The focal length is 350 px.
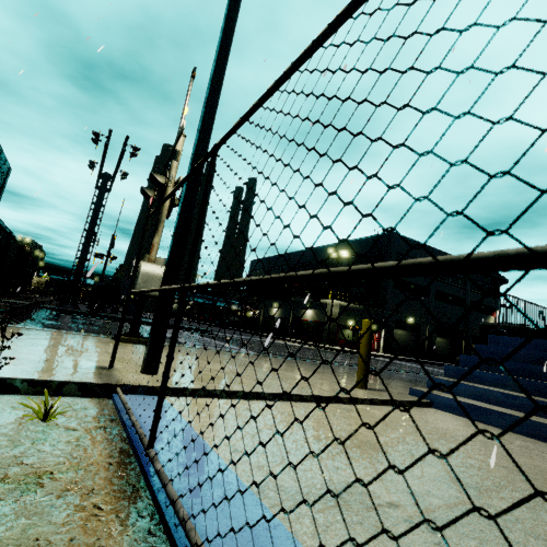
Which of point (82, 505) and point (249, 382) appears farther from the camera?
point (249, 382)

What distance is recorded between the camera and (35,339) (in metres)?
6.02

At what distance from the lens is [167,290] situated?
107 inches

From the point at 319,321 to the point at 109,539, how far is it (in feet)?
127

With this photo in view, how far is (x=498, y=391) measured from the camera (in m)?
5.57

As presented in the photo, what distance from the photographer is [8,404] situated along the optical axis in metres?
2.99

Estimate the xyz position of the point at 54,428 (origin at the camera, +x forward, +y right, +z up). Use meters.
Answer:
(2.61, -1.54, -1.09)

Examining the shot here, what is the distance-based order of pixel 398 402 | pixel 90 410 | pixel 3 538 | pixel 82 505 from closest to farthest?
pixel 3 538, pixel 82 505, pixel 90 410, pixel 398 402

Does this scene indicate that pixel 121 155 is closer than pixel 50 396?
No

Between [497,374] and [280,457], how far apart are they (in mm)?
5257

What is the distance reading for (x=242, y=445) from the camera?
106 inches

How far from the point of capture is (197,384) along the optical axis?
4.28 metres

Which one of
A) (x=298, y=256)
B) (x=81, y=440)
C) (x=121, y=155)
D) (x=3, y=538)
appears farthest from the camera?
(x=298, y=256)

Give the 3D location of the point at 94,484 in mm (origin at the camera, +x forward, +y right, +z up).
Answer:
(1921, -920, -1082)

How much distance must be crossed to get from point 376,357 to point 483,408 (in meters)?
28.9

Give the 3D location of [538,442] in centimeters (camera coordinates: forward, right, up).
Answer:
(448, 340, -215)

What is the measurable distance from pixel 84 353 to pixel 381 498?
15.2ft

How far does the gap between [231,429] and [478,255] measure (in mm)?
2877

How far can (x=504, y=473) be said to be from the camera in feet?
9.81

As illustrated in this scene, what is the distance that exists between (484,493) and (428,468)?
1.39 feet

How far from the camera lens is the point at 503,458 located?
3437mm

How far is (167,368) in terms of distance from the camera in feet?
7.16

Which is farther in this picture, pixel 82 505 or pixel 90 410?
pixel 90 410
